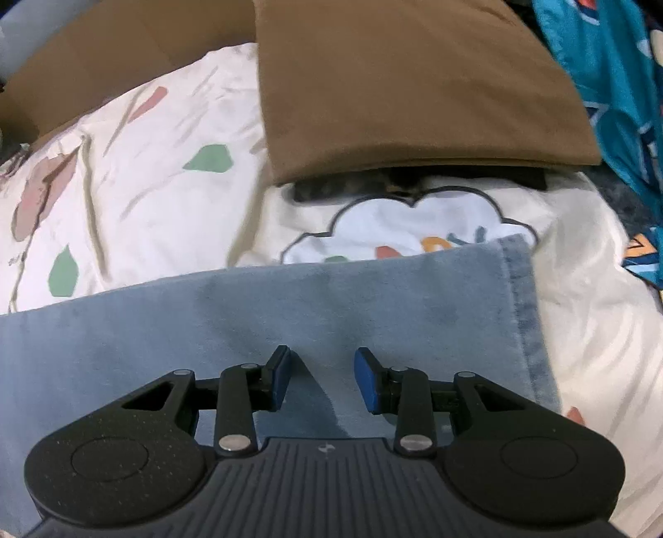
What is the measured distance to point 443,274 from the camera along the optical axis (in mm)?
172

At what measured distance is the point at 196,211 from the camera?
232 millimetres

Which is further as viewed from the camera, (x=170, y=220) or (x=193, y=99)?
(x=193, y=99)

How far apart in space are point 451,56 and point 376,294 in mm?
184

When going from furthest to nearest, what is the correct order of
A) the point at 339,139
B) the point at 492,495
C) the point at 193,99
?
the point at 193,99
the point at 339,139
the point at 492,495

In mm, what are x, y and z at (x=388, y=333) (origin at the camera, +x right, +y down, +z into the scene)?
(34, 31, 170)

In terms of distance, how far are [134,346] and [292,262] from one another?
0.125 m

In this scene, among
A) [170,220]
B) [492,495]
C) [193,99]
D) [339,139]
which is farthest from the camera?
[193,99]

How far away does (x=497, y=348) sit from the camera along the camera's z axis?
0.509 feet

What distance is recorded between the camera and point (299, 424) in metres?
0.160

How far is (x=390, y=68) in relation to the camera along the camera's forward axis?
17.3 cm

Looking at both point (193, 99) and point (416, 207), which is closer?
point (416, 207)

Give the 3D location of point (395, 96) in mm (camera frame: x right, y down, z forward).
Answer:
(45, -120, 174)

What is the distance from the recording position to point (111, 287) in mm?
218

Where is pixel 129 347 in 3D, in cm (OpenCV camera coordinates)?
(-13.7, 4.7, 17.9)

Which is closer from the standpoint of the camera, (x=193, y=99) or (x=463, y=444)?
(x=463, y=444)

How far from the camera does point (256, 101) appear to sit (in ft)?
0.938

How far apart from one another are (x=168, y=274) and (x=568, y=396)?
29.9 centimetres

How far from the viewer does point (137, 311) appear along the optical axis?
0.184m

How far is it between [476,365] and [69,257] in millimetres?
381

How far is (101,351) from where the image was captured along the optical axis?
0.181 meters

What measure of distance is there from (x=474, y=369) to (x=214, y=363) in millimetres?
152

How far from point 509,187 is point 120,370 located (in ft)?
1.031
